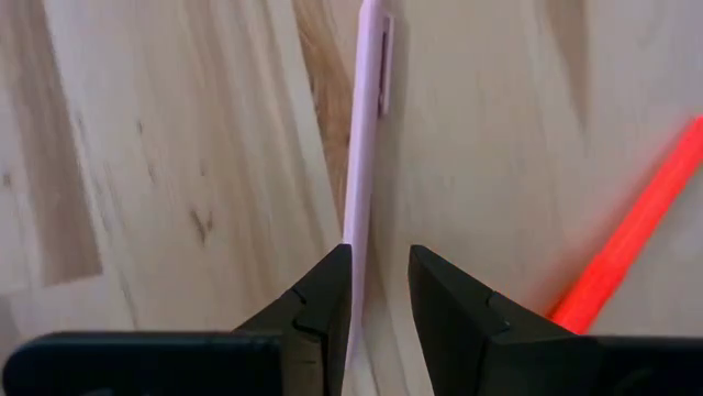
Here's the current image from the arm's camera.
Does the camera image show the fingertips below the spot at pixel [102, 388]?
No
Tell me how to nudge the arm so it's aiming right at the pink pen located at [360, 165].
Left by 0.8 cm and up by 2.2 cm
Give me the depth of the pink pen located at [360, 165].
Around 13.5 cm
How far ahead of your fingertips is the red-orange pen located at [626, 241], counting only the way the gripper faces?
Around 2.4 cm
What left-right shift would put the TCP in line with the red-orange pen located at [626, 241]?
Right by 9.4 cm
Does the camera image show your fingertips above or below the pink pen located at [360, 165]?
Below
